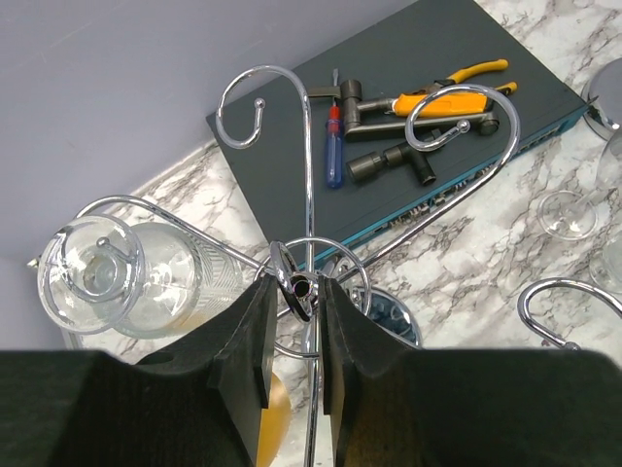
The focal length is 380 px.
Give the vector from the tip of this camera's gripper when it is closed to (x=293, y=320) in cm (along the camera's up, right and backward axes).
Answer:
(-8.9, -2.1, -35.0)

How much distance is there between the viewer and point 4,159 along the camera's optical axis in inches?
18.55

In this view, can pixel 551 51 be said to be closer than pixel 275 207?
No

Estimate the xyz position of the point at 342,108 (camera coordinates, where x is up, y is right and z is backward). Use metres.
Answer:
(0.179, 0.039, -0.524)

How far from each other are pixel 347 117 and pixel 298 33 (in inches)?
6.30

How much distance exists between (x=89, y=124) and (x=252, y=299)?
50.2cm

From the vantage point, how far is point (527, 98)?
496 millimetres

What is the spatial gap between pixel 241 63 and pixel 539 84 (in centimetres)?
41.0

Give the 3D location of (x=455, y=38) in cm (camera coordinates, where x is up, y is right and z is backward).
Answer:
(29.0, 20.5, -54.8)

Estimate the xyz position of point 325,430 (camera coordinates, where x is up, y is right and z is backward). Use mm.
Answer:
(-226, 13, -447)

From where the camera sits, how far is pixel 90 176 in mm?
560

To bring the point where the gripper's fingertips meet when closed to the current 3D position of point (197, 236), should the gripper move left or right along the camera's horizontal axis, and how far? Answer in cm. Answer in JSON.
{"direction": "left", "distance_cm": 6.3}

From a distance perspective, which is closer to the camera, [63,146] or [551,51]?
[63,146]

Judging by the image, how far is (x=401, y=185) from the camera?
1.597ft

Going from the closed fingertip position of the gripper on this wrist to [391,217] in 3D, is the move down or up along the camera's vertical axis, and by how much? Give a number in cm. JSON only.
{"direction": "up", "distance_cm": 4.5}

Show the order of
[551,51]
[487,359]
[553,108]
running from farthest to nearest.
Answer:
1. [551,51]
2. [553,108]
3. [487,359]

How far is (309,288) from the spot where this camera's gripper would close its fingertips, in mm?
13

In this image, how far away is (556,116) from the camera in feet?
1.58

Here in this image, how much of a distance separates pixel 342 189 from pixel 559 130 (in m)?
0.30

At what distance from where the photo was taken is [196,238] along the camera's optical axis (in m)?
0.23

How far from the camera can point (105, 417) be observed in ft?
0.12

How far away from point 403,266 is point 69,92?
1.522 feet

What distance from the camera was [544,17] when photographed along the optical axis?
58.8cm

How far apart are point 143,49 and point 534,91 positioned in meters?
0.50

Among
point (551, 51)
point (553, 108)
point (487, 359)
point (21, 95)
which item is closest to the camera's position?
point (487, 359)

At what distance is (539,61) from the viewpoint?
51.1 cm
